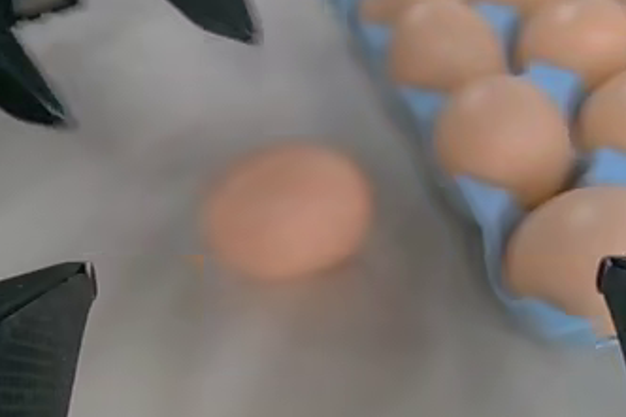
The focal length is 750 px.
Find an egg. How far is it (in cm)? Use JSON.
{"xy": [289, 208], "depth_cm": 20.9}
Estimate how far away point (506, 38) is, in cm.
27.9
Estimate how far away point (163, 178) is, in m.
0.263
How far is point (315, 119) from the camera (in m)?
0.293
